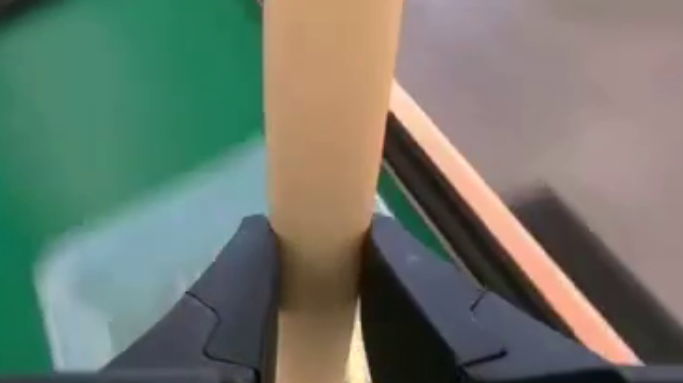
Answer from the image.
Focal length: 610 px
> Guess how far pixel (12, 161) is from the lens.
A) 207.1 cm
B) 45.4 cm
C) 75.3 cm
D) 124.9 cm
B
> Pixel (309, 163) is how far from the camera?
A) 16.2 cm
B) 28.8 cm
C) 9.1 cm
C
> I'd like to know how much farther the cream-white utensil at (335, 56) is than pixel (135, 348) from where the camera is.
A) 1.0 cm
B) 4.7 cm
C) 10.0 cm
D) 2.2 cm
D
> How big is the depth gap between pixel (47, 40) and pixel (423, 159)?
A) 12.8 cm
B) 7.5 cm
A
